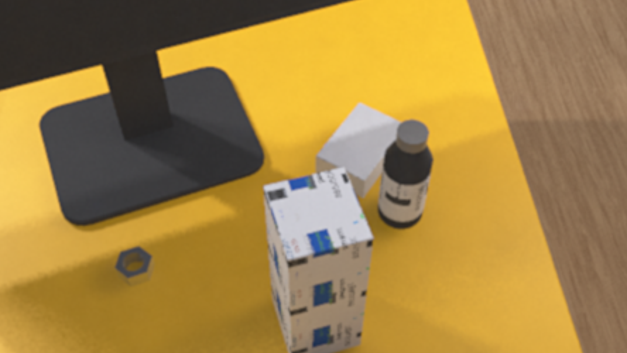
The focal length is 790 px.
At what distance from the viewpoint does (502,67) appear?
189.8 centimetres

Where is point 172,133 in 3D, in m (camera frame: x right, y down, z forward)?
(-0.155, -0.048, 0.882)

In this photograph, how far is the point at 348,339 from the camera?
0.722 metres

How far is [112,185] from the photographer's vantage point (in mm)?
839

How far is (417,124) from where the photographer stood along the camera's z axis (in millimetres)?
735

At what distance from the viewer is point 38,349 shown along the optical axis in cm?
73.9

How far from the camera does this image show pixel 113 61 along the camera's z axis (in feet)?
2.531

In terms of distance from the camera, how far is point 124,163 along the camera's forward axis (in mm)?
857

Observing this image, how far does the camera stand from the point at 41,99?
92.4 cm

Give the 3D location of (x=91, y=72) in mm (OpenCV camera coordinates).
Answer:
(-264, -123, 951)

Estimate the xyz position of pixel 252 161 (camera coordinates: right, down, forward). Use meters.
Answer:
(-0.066, -0.016, 0.859)

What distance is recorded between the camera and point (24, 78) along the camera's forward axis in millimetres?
748

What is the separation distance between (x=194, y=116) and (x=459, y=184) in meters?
0.307
